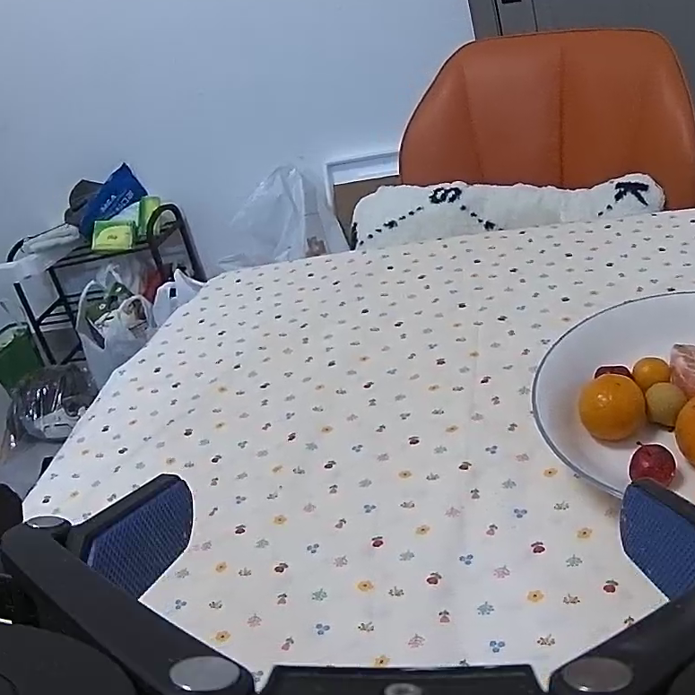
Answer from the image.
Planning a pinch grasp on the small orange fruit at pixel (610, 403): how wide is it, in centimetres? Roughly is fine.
4
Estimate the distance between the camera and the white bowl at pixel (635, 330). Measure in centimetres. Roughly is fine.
43
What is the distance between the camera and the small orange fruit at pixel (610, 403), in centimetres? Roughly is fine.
36
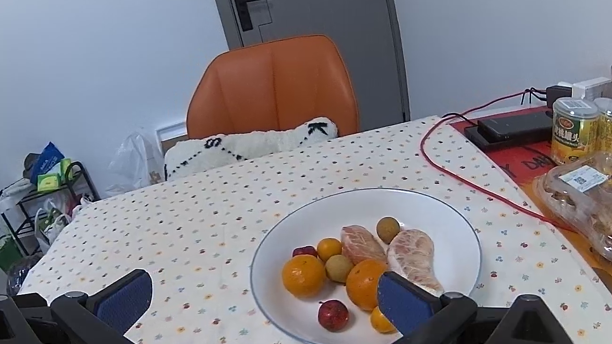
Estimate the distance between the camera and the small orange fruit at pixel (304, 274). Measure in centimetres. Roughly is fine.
30
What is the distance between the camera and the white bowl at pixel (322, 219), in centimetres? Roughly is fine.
37
